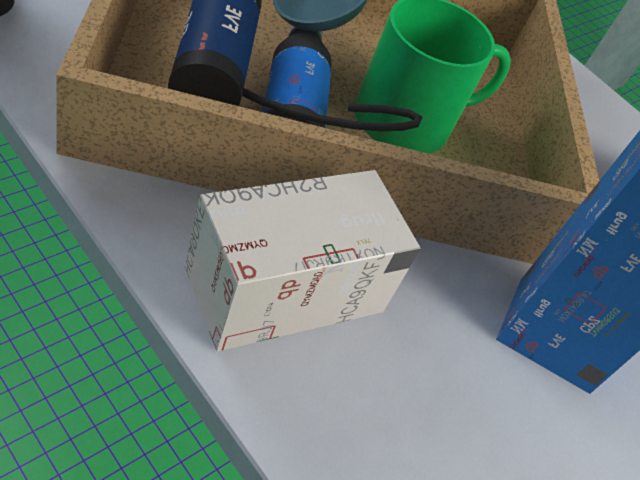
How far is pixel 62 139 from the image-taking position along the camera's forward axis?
0.544 metres

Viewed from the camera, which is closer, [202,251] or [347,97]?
[202,251]

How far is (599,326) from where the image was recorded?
502mm

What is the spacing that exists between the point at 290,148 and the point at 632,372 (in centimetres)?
30.6

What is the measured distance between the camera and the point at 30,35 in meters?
0.626

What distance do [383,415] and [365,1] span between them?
342 mm

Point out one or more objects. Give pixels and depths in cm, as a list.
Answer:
- box (296, 256): 45.4 cm

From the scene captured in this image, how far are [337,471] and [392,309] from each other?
0.435 feet

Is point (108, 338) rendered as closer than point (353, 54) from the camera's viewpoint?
No

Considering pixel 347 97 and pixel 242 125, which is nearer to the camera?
pixel 242 125

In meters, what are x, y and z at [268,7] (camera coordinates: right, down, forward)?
(-0.050, -0.225, 0.733)

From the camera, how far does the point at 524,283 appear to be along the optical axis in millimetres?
571

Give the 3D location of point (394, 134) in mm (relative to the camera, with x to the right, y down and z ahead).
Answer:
(63, -89, 639)

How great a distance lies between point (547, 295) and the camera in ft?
1.657

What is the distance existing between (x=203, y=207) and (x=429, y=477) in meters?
0.219

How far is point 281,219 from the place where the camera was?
1.540 feet

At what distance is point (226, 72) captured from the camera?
1.735ft

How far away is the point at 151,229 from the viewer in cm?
53.6
